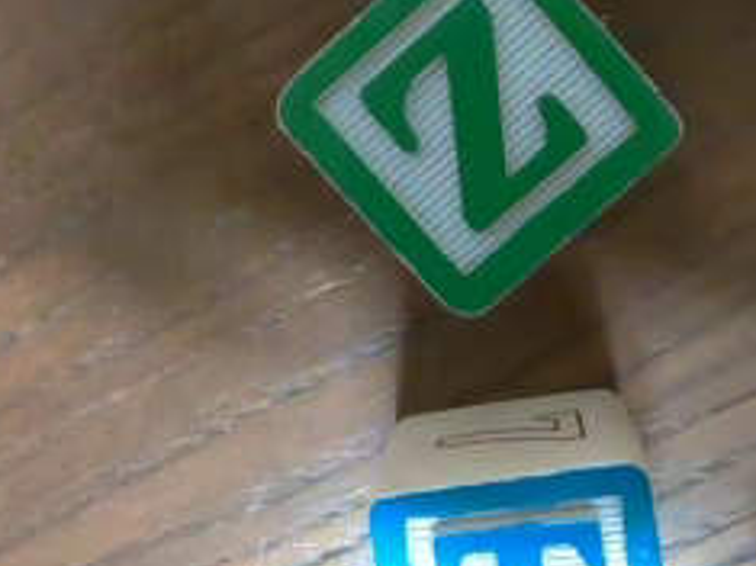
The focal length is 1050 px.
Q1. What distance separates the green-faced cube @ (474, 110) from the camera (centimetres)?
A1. 10.2 centimetres

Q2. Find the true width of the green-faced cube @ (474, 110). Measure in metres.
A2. 0.030 metres

